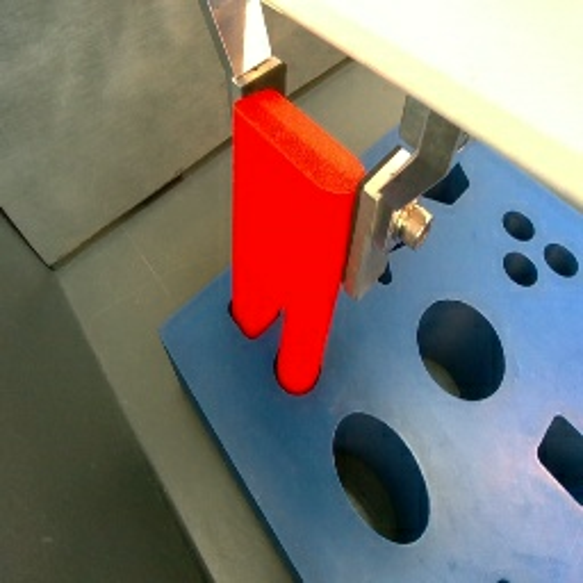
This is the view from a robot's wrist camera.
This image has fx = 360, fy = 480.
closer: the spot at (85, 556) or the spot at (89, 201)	The spot at (85, 556).
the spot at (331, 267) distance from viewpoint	12 cm.
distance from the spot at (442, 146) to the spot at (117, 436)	18 cm.
